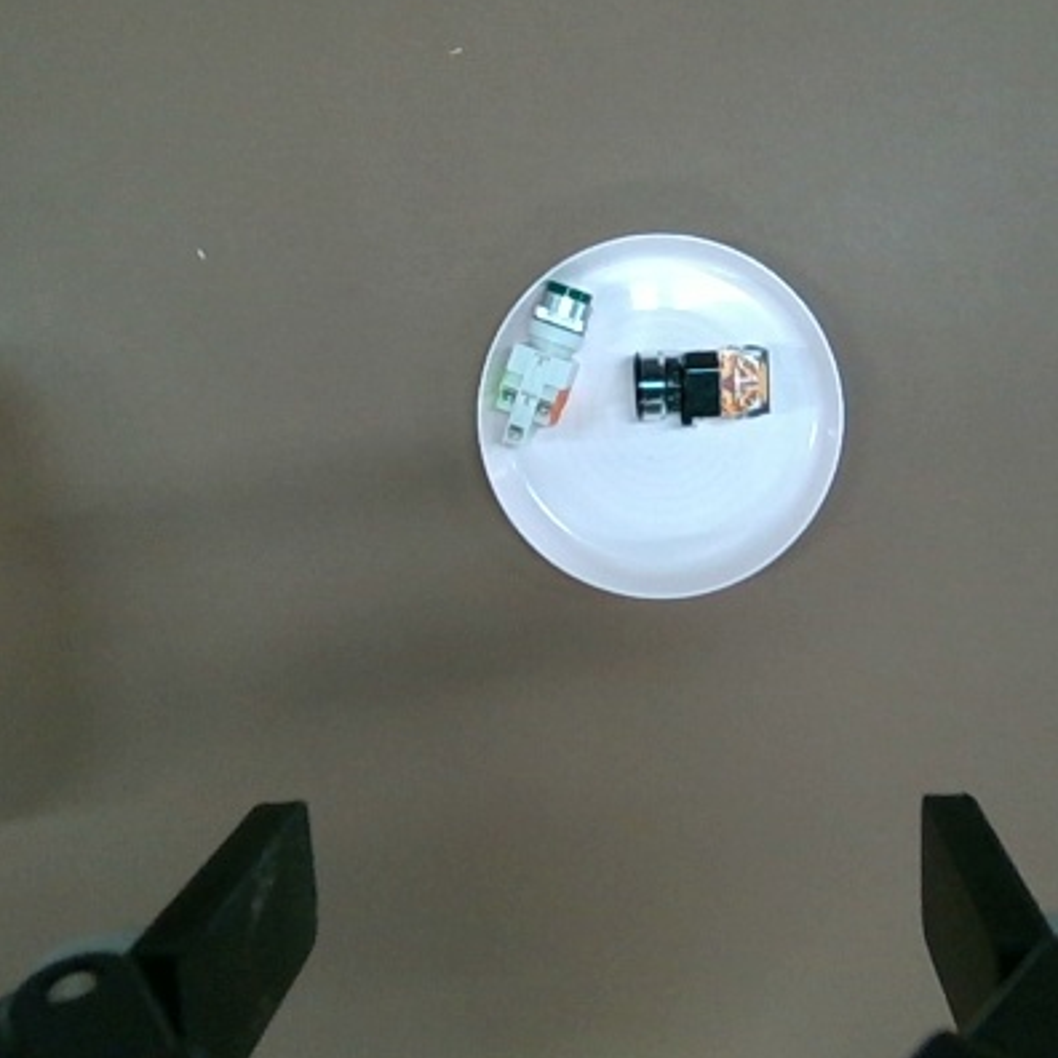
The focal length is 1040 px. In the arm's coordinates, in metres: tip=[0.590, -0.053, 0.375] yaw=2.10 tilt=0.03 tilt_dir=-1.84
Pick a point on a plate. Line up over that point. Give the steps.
Plate: at (639, 506)
Where the gripper would land: (672, 487)
Offset right in the picture: about -0.017 m
Offset up in the picture: about -0.010 m
Picture right, in the arm's axes = (cos(yaw), sin(yaw)) = (cos(2.10), sin(2.10)) = (-0.505, 0.863)
Picture up, in the arm's axes = (-sin(yaw), cos(yaw)) = (-0.863, -0.505)
Move = offset right * picture right + offset up * picture up = -0.017 * (-0.505, 0.863) + (-0.010) * (-0.863, -0.505) = (0.017, -0.010) m
Target = tip + move = (0.590, -0.053) + (0.017, -0.010) = (0.607, -0.063) m
Distance to move = sqrt(0.017^2 + (-0.010)^2) = 0.01972 m
Lined up already (within 0.02 m)? 0.01972 < 0.02, so yes
